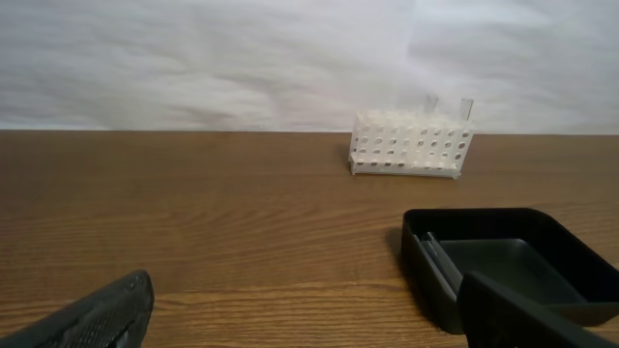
[request] is the black tray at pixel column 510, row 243 more right than the gripper fingers
[reply] Yep.
[request] Work out how far the black tray is from the camera's viewpoint.
[reply] The black tray has a depth from the camera of 38.1cm.
